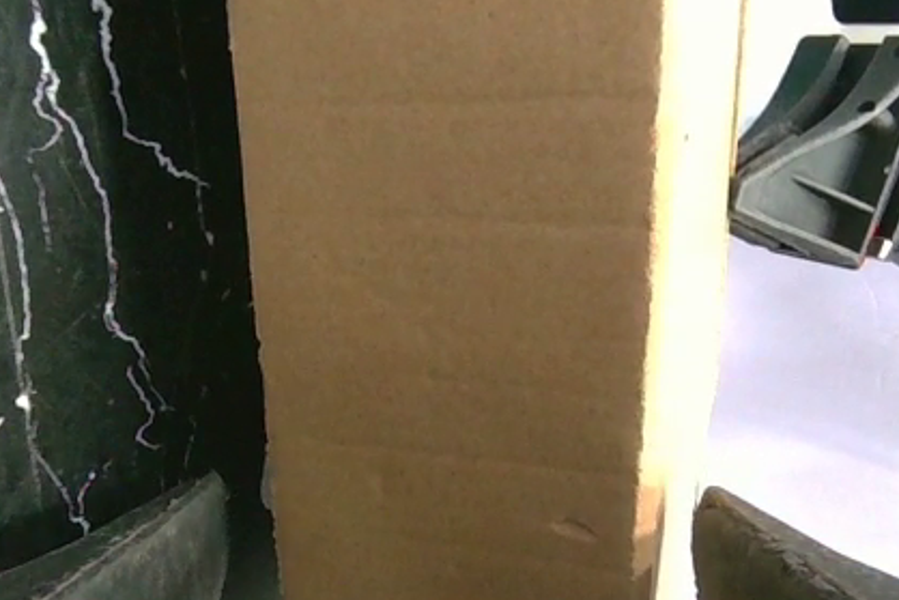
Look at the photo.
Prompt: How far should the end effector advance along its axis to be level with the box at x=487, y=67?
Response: Around 1.7 cm

